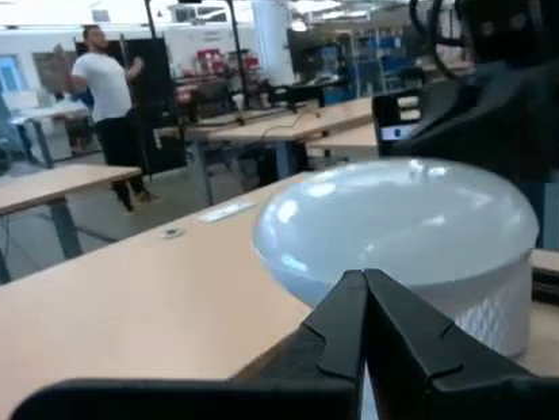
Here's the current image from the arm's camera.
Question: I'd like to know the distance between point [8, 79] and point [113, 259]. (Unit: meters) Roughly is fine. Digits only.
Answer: 4.67

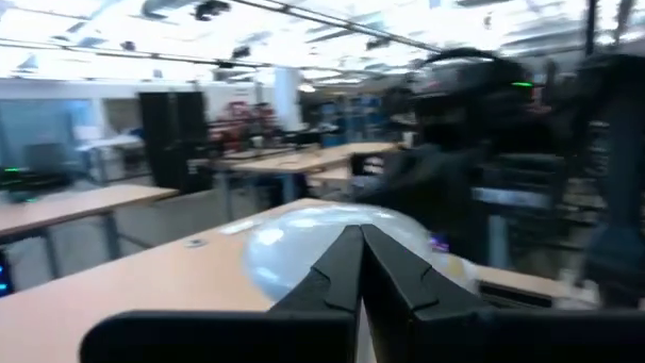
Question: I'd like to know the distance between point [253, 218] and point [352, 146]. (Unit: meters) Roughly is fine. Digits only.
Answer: 2.42

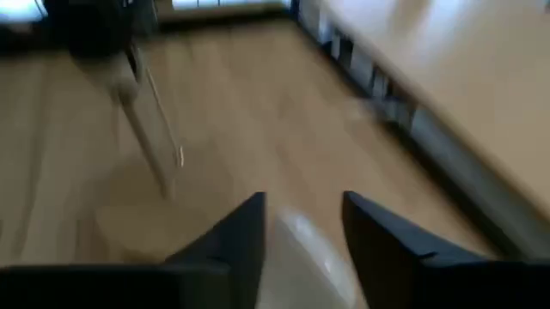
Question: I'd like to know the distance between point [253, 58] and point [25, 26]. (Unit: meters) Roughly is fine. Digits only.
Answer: 0.39

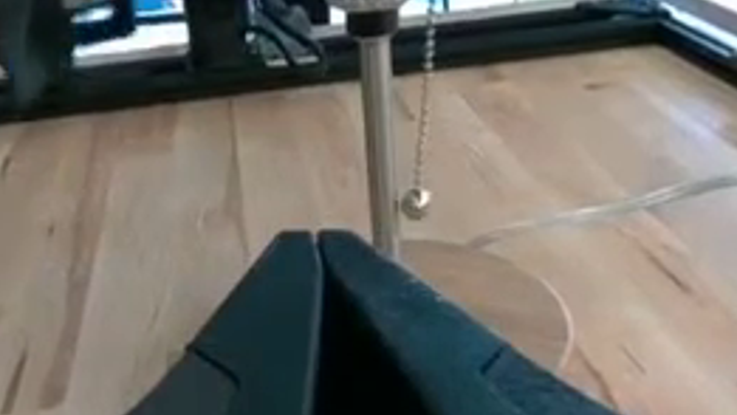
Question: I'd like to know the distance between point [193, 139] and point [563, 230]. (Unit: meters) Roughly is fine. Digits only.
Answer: 0.28

